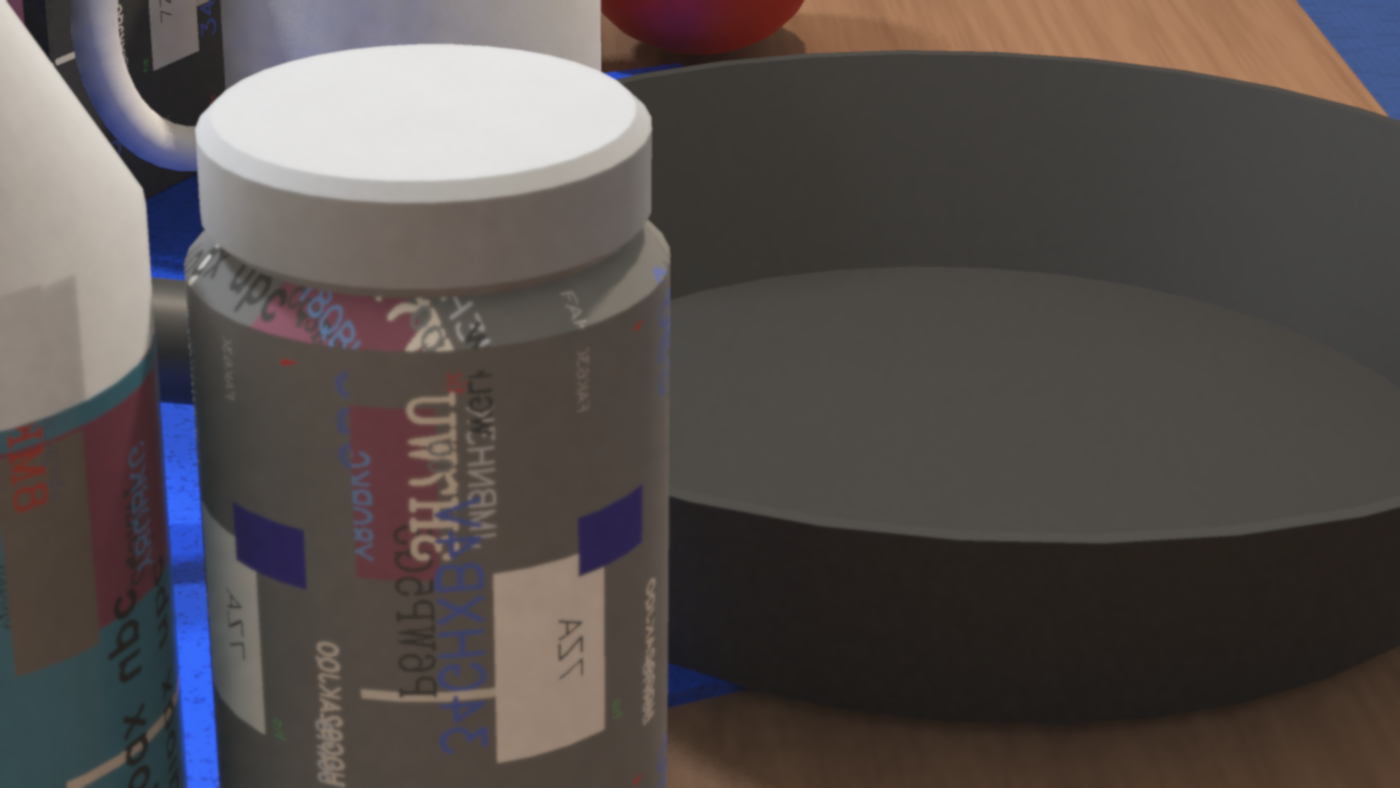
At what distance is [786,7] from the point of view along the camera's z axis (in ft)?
2.54

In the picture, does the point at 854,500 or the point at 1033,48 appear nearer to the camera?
the point at 854,500

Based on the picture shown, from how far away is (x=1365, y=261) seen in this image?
23.73 inches

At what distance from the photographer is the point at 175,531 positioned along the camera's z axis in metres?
0.53

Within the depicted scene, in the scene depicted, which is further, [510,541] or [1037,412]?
[1037,412]

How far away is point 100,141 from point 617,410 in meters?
0.07

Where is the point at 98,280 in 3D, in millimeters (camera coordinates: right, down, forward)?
(-71, -13, 345)

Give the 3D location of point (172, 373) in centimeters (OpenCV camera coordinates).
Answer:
(-9.0, -0.4, 50.2)

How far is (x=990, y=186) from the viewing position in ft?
2.11

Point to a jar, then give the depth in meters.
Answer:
[432, 424], 0.354 meters

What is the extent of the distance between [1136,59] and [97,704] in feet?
1.63

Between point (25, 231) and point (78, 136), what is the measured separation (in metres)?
0.02

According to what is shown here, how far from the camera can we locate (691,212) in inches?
24.78

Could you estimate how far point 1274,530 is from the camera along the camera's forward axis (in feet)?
1.43

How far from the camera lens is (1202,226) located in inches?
24.73

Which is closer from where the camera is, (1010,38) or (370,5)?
(370,5)

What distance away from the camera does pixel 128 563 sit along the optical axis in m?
0.36

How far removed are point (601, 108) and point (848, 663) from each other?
128 millimetres
